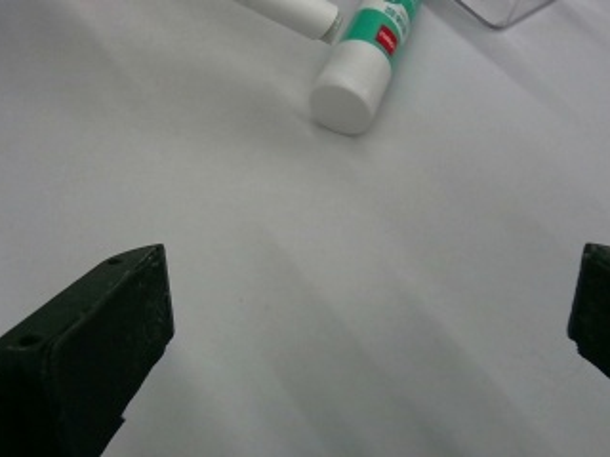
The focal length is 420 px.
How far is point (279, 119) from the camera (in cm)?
16.9
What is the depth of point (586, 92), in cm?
19.6
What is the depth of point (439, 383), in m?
0.131
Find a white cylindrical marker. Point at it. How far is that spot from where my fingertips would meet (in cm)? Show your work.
Where the fingertips would meet: at (363, 252), depth ≈ 11.2 cm
White cylindrical marker: at (353, 80), depth ≈ 15.0 cm
Forward = object depth - fingertip depth = 15.0 - 11.2 = 3.8 cm
Right of the fingertips ≈ -0.1 cm
Down from the fingertips ≈ -6.0 cm
Straight-line distance = √(forward² + right² + down²) = √(3.8² + (-0.1)² + (-6.0)²) = 7.1 cm
